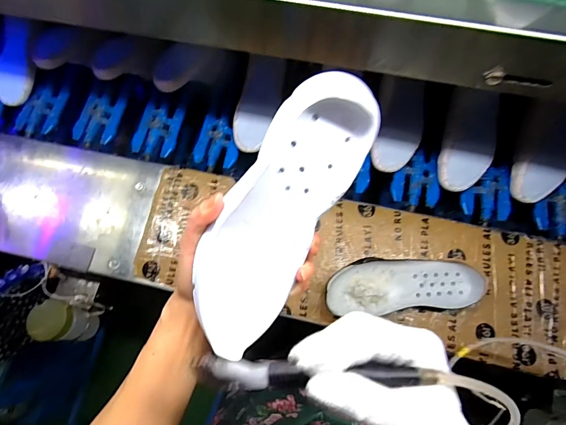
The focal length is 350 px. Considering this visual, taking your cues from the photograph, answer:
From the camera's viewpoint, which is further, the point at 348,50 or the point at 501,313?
the point at 348,50

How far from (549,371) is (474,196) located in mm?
317

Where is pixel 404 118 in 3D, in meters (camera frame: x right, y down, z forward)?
(0.236, -0.182, 0.681)

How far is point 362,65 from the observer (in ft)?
2.277

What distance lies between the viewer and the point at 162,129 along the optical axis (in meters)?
0.747

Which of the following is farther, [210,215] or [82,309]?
[82,309]

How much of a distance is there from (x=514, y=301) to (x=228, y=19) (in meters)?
0.741

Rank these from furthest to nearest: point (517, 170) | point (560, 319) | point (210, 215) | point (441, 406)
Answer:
point (517, 170) > point (560, 319) > point (210, 215) > point (441, 406)

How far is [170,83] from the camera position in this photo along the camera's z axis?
2.162 feet

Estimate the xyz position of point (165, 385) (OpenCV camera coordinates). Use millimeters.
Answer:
(-98, 145, 290)

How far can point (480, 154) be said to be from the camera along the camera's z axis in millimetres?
648

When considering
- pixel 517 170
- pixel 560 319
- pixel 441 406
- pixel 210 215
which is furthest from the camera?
pixel 517 170

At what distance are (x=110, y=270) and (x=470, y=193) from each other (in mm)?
697

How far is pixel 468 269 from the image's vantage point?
59.1cm

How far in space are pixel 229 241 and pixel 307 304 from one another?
1.189 ft

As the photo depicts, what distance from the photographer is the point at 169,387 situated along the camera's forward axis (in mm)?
291

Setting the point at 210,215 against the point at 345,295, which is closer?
the point at 210,215

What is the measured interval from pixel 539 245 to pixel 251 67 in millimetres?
645

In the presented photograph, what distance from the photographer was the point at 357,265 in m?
0.602

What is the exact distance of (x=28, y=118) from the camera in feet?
2.519

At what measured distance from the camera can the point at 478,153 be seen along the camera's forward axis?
64.8 centimetres

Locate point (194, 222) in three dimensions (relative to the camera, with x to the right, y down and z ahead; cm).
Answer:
(-7.1, 0.8, 27.7)

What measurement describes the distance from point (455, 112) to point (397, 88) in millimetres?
116
